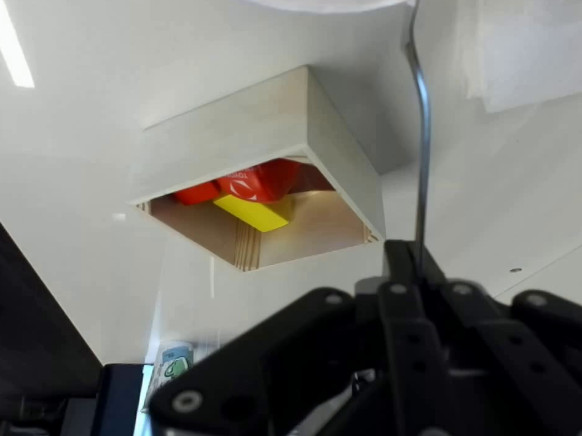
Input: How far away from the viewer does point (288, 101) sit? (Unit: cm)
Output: 26.3
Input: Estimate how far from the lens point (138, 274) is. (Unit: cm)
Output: 55.8
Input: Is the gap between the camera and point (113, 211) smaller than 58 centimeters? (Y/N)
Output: Y
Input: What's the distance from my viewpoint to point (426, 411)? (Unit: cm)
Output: 7.3
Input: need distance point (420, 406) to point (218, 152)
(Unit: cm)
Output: 21.9
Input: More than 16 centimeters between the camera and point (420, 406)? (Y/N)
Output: N
